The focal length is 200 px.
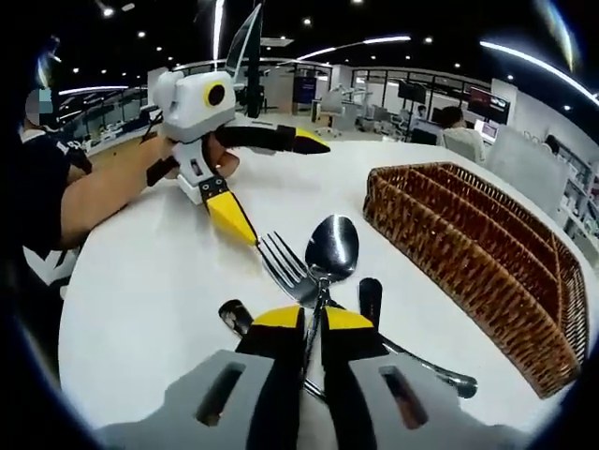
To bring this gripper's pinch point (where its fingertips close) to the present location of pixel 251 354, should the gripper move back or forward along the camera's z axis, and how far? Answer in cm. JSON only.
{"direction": "back", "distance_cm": 6.6}

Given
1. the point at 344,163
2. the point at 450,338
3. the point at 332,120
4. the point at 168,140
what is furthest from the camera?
the point at 332,120

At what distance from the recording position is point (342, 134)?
394.1cm

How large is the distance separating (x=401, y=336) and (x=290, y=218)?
0.16 m

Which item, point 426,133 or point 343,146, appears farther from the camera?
point 426,133

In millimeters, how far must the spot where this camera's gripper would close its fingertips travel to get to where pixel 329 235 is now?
59

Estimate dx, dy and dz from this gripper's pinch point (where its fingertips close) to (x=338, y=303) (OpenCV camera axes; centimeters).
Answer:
(0.9, 0.4, 0.2)

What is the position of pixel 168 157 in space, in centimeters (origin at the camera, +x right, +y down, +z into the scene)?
(-15.6, -6.7, 16.8)

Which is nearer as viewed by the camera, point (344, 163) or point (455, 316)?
point (455, 316)

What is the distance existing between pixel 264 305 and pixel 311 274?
0.140 feet

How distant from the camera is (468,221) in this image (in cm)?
17.0

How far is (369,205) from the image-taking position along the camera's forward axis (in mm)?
204

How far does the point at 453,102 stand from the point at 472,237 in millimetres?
5450

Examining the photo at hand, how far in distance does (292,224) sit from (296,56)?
6.38m

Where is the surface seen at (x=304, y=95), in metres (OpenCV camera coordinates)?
(-0.154, -3.409, 4.690)

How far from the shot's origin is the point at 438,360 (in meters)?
0.09

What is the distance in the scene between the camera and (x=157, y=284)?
123mm

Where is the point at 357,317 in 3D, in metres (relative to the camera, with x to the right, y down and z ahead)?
(0.024, 0.051, 0.092)

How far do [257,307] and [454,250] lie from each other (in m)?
0.15

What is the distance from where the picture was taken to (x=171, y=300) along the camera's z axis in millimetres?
116

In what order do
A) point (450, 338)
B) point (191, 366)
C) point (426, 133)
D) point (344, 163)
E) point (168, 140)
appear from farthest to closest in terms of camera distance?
1. point (426, 133)
2. point (344, 163)
3. point (168, 140)
4. point (450, 338)
5. point (191, 366)

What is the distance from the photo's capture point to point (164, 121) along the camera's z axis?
14.7cm

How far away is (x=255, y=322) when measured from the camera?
3.37 inches

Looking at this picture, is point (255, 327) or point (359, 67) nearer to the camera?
point (255, 327)

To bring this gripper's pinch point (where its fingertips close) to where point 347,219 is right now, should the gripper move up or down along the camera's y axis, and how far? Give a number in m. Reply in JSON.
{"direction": "up", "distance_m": 0.054}

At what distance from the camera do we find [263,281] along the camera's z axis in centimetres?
14.5

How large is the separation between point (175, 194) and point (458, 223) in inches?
14.80
